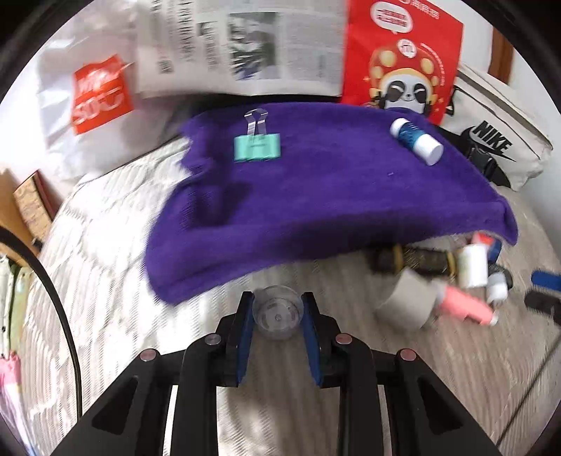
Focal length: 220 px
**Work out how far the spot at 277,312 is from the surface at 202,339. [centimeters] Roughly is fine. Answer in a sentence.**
That's roughly 5 centimeters.

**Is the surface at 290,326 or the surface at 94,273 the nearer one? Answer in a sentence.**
That would be the surface at 290,326.

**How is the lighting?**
Bright enough to see clearly

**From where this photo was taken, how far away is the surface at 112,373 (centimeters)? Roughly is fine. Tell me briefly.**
9 centimeters.

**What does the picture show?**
A black gripper reaches over a pale wooden table with a purple item, a green clip and several small objects, with bags and printed paper behind.

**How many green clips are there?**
There is one green clip.

